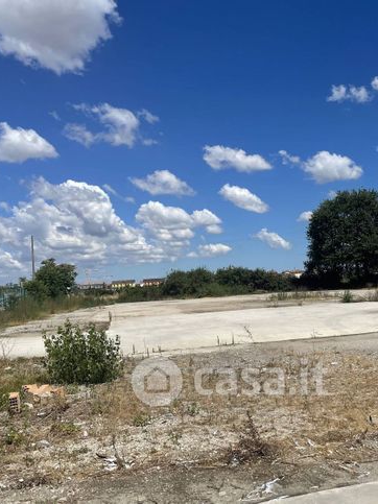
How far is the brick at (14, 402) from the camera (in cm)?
735.0
